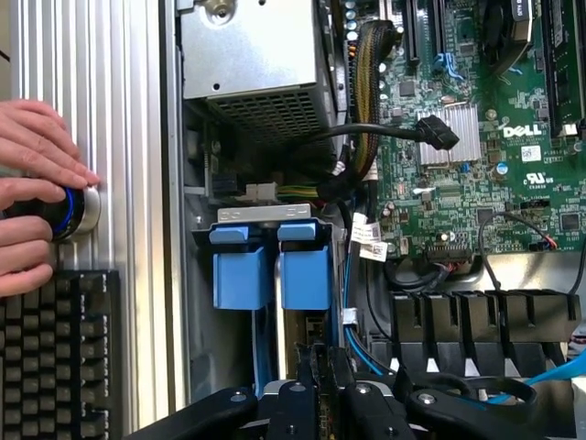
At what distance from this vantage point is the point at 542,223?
27.0 cm

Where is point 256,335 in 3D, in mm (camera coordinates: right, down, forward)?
(-19, 59, 192)

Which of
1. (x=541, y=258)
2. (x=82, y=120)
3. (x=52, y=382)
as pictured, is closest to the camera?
(x=541, y=258)

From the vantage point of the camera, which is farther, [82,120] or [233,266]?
[82,120]

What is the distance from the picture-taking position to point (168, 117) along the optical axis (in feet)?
0.540

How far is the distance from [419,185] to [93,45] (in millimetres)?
361

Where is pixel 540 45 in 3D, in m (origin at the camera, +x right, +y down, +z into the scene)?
(0.192, -0.138, 0.276)

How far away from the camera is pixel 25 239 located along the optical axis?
0.288m

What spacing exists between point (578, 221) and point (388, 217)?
138mm

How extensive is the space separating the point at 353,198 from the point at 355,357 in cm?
12.7

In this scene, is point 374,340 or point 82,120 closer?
point 374,340

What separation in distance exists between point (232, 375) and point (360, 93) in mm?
186

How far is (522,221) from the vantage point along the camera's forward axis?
264mm

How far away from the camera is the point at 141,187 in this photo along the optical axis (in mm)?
359

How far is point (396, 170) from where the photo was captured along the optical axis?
0.291m

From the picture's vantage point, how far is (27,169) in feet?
0.993

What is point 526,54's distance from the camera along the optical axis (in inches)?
10.92

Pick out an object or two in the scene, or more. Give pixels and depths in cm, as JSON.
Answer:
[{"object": "round knob", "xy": [79, 210], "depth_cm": 34.4}, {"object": "black keyboard", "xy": [59, 357], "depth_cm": 32.3}]
